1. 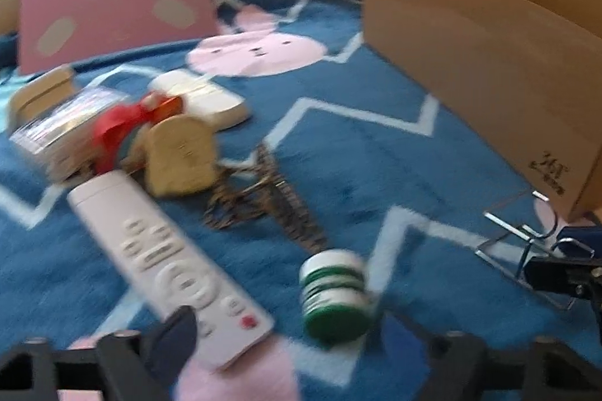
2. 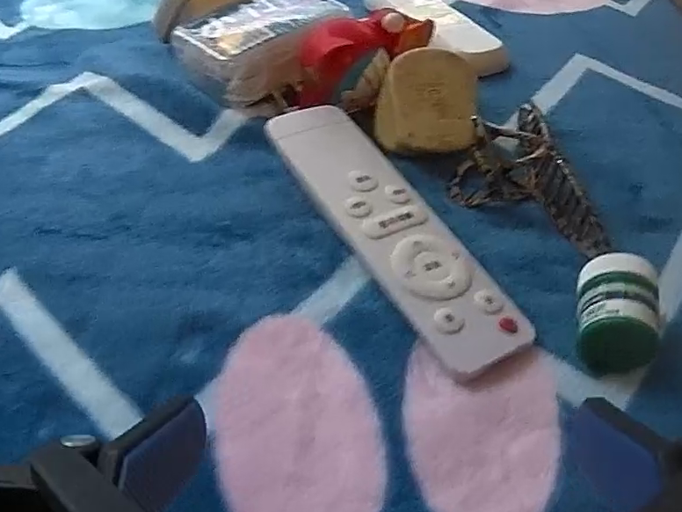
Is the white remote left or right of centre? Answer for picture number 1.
left
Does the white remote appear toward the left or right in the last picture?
right
